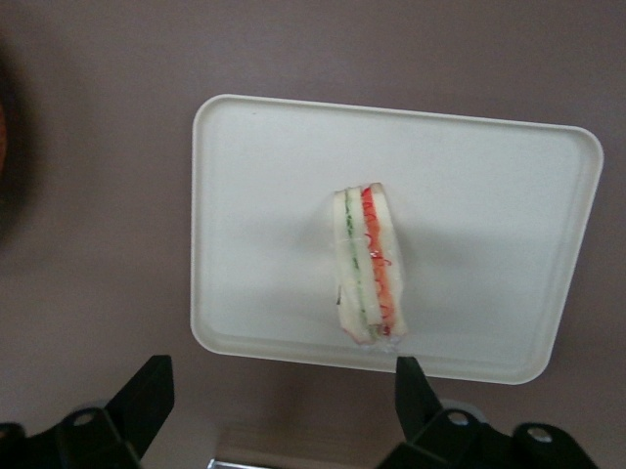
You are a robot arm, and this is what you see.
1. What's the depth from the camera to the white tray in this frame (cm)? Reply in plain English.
The white tray has a depth from the camera of 37.0 cm.
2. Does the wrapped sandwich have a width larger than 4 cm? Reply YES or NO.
YES
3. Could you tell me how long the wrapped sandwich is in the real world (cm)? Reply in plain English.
The estimate for the length of the wrapped sandwich is 14.4 cm.
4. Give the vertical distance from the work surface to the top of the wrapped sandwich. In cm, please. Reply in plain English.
The top of the wrapped sandwich is 9.4 cm above the work surface.
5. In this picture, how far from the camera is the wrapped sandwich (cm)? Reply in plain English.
From the lens, the wrapped sandwich is about 31.2 cm away.
